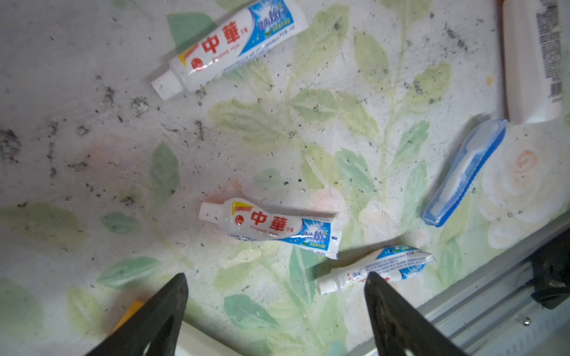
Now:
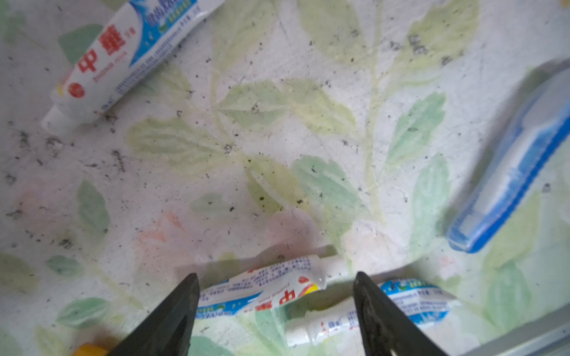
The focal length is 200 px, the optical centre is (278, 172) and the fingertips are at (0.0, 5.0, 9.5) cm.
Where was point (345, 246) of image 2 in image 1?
[361, 220]
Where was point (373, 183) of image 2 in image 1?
[384, 175]
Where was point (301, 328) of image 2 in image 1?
[330, 280]
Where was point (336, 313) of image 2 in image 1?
[357, 267]
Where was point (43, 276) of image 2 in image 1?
[93, 233]
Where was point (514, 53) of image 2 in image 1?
[465, 105]
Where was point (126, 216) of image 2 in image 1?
[195, 180]
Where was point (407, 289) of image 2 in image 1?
[400, 251]
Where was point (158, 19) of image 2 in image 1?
[265, 26]
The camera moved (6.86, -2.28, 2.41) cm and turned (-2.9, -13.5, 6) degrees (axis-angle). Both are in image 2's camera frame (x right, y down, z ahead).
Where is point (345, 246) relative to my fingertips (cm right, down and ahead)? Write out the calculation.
In image 1: (361, 220)
Lens distortion: small
Corrected for the turn = (361, 220) rotated by (2.9, 13.5, -6) degrees = (427, 203)
Shift in x = 427 - 345 = 82 px
Pixels from centre = 427 - 278 = 149 px
Depth = (focal length × move right - pixels from centre × move ahead) / shift = (200 × 6.86 - 149 × 2.41) / 82 = (1372 - 359.09) / 82 = 1012.91 / 82 = 12.4 cm
Right of the camera ≈ 4.1 cm
Down from the camera ≈ 4.3 cm
From the fingertips = (right, down, depth) - fingertips = (4.1, 4.3, 12.4) - (0.0, 5.0, 9.5) = (4.1, -0.7, 2.9) cm
Would closing now pinch that exact spot? no
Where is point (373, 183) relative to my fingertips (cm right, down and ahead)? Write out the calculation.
In image 1: (384, 175)
Lens distortion: small
Corrected for the turn = (384, 175) rotated by (2.9, 13.5, -6) degrees = (454, 149)
Shift in x = 454 - 373 = 81 px
Pixels from centre = 454 - 278 = 176 px
Depth = (focal length × move right - pixels from centre × move ahead) / shift = (200 × 6.86 - 176 × 2.41) / 81 = (1372 - 424.16) / 81 = 947.84 / 81 = 11.7 cm
Right of the camera = (x - centre x) × depth / focal length = (373 - 278) × 11.7 / 200 = 5.6 cm
Down from the camera = (y - centre y) × depth / focal length = (183 - 172) × 11.7 / 200 = 0.6 cm
From the fingertips = (right, down, depth) - fingertips = (5.6, 0.6, 11.7) - (0.0, 5.0, 9.5) = (5.6, -4.4, 2.2) cm
Would closing now pinch that exact spot? no
